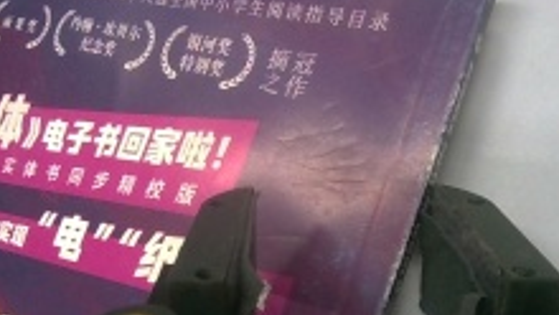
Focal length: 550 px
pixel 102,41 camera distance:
156 millimeters
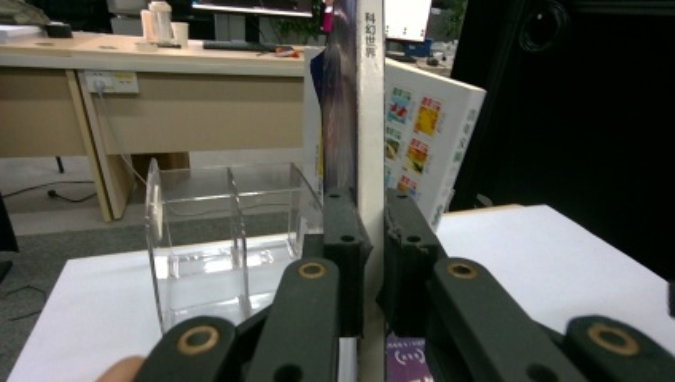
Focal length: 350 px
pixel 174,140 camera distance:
1496 millimeters
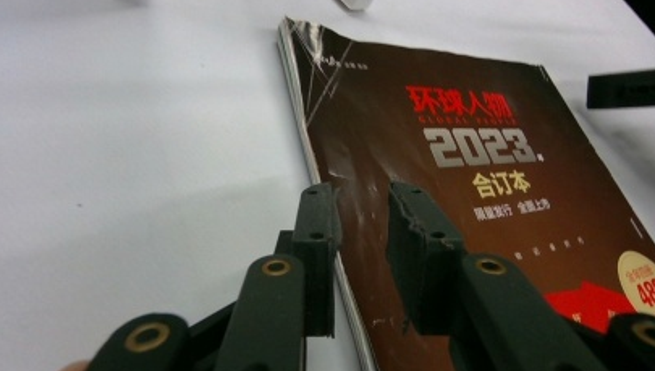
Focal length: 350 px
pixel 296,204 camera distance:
141 millimeters
